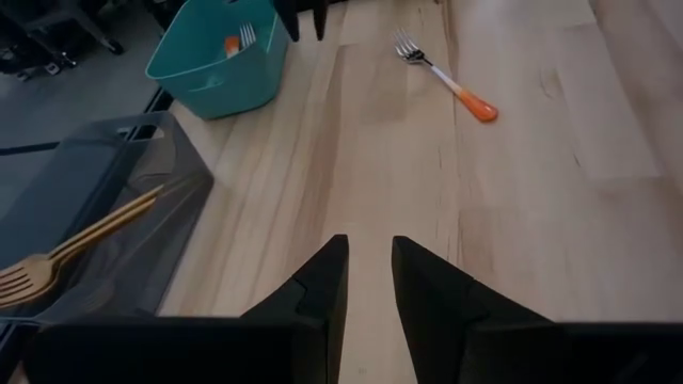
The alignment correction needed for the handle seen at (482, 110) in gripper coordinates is 4.5 inches right and 0.8 inches up.
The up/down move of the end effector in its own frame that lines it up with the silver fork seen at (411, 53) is 2.9 inches up.
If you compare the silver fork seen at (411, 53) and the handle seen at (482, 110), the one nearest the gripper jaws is the handle.
